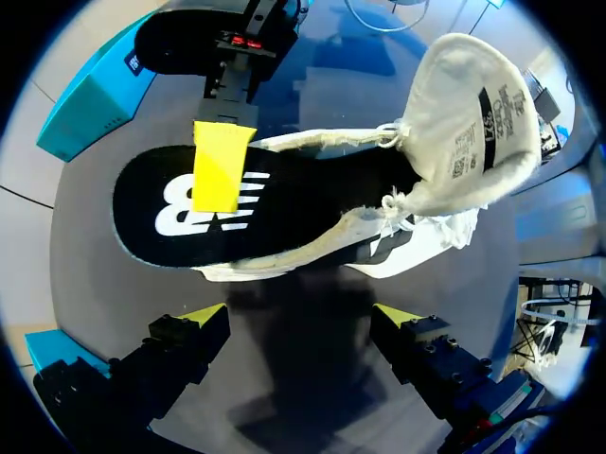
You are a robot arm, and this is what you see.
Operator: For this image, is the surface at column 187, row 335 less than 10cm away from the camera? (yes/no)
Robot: Yes
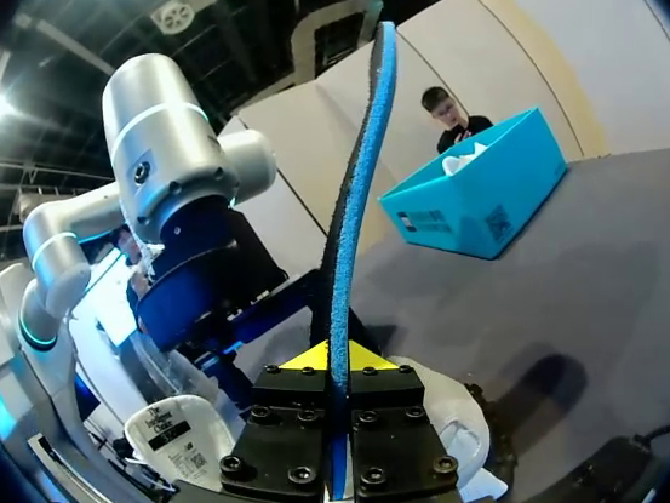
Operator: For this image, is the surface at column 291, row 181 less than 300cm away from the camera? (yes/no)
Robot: Yes
